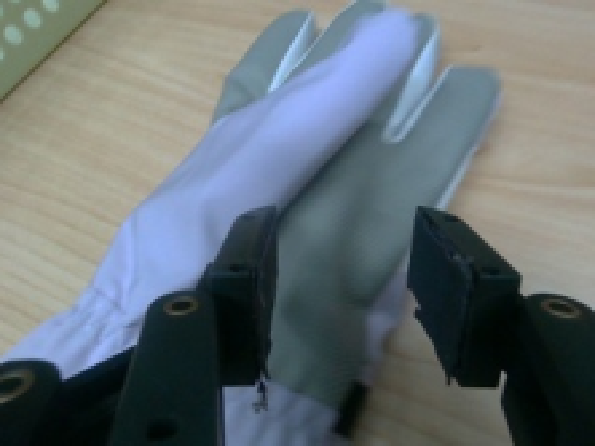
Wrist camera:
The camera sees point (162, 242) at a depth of 105 mm.
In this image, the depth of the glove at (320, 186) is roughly 122 mm.
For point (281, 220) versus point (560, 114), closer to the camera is point (281, 220).
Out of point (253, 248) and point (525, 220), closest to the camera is point (253, 248).
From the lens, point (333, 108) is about 105 mm away.
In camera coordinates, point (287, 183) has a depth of 106 mm.
